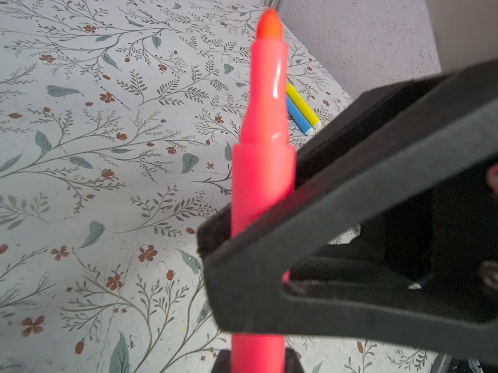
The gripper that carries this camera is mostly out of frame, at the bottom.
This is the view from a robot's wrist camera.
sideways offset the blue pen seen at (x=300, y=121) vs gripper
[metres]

0.076 metres to the right

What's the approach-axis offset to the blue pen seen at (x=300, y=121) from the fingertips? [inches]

roughly 16.1 inches

